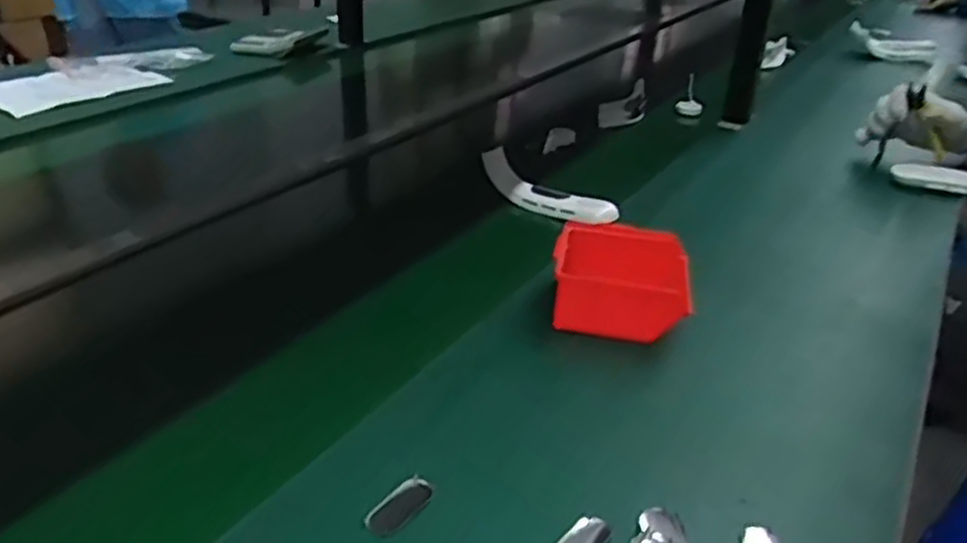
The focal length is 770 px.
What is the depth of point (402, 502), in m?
0.551
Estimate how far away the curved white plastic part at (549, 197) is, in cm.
102.9
